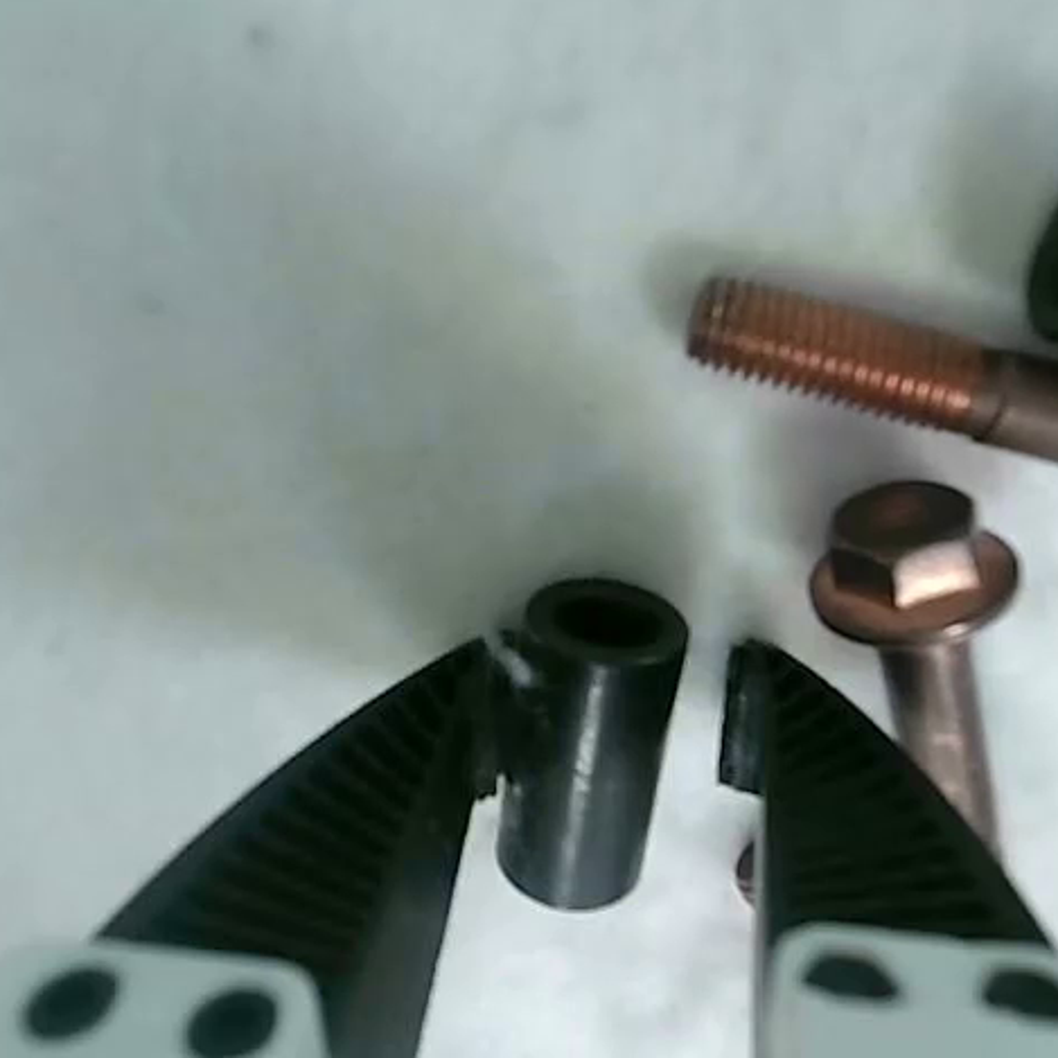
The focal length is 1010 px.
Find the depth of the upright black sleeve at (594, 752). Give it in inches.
The camera is 4.4 inches from the upright black sleeve at (594, 752).
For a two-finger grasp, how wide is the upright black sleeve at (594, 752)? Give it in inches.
Somewhere near 0.7 inches.
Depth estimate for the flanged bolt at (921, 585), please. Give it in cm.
10.0 centimetres or so.
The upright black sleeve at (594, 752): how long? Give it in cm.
3.9 centimetres end to end.
